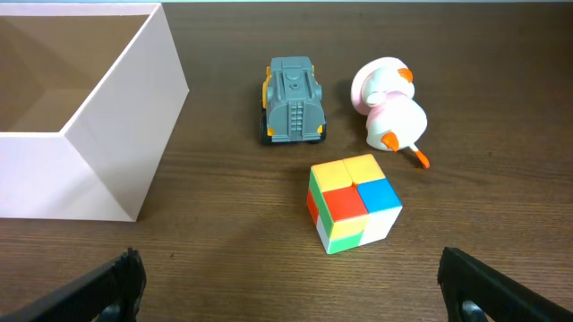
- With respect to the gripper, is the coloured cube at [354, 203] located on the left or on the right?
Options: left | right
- right
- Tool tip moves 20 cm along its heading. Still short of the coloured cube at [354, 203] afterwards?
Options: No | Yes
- No
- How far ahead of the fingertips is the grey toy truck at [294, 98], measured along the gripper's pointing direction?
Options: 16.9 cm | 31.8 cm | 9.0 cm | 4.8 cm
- 16.9 cm
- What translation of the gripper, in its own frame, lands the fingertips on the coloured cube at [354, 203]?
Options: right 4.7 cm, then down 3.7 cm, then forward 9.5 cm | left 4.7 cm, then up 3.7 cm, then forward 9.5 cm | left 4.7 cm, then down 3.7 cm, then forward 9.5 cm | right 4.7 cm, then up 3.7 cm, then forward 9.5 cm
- right 4.7 cm, then down 3.7 cm, then forward 9.5 cm
